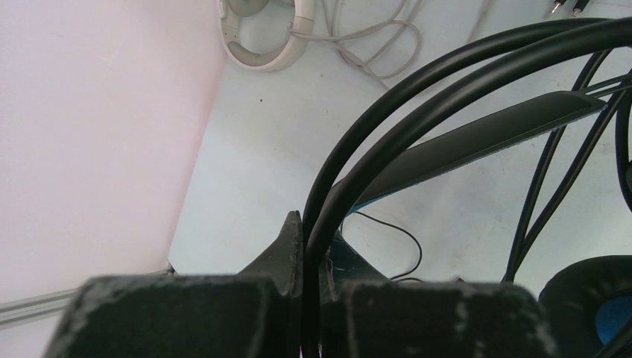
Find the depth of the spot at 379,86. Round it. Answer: 0.43 m
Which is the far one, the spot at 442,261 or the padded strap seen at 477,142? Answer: the spot at 442,261
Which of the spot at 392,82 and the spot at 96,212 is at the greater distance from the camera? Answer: the spot at 96,212
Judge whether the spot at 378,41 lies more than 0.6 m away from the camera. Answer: no
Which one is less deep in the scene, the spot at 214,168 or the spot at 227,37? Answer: the spot at 227,37
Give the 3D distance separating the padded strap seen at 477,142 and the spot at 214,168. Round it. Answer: 0.61 m
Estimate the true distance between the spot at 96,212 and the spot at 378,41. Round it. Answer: 0.58 m
